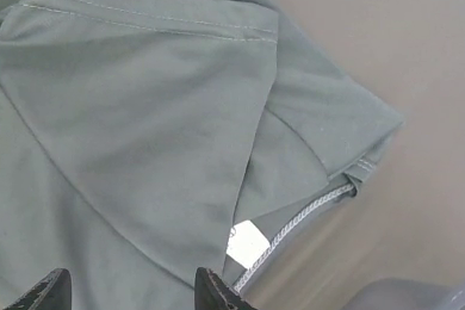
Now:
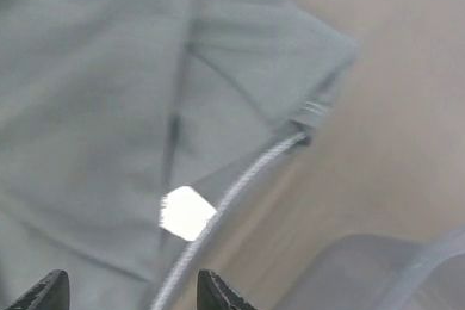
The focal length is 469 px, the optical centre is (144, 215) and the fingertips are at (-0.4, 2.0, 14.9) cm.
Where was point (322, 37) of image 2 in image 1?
[374, 108]
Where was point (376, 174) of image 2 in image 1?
[411, 228]
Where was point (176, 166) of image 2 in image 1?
[244, 202]
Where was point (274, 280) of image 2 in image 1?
out of view
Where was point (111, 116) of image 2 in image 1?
[198, 153]
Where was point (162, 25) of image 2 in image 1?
[250, 86]
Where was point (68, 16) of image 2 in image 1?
[178, 70]
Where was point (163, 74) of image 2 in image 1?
[246, 124]
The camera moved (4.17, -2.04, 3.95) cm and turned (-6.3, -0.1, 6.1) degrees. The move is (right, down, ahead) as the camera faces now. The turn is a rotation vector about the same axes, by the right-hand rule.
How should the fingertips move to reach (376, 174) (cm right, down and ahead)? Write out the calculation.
In image 1: (411, 228)
Lens distortion: small
With the camera's turn undone = (411, 228) rotated by (6.3, 0.1, -6.1) degrees = (411, 148)
Shift in x = 411 − 376 = 35 px
Pixels from centre = 411 − 144 = 267 px
Depth = (focal length × move right − pixels from centre × move ahead) / shift = (469 × 4.17 − 267 × 3.95) / 35 = (1955.73 − 1054.65) / 35 = 901.08 / 35 = 25.7 cm
Right of the camera = (x − centre x) × depth / focal length = (376 − 144) × 25.7 / 469 = 12.7 cm
Down from the camera = (y − centre y) × depth / focal length = (174 − 215) × 25.7 / 469 = -2.2 cm
Offset = (right, down, depth) − fingertips = (12.7, -2.2, 25.7) − (-0.4, 2.0, 14.9) = (13.1, -4.2, 10.8) cm
Between the fingers? no
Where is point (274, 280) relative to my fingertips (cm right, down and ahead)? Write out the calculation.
In image 1: out of view, so can't triangulate
Depth by eye ≈ 26.2 cm
Right of the camera = (x − centre x) × depth / focal length = (274 − 144) × 26.2 / 469 = 7.3 cm
Down from the camera = (y − centre y) × depth / focal length = (280 − 215) × 26.2 / 469 = 3.6 cm
Offset = (right, down, depth) − fingertips = (7.3, 3.6, 26.2) − (-0.4, 2.0, 14.9) = (7.7, 1.6, 11.3) cm
Between the fingers? no
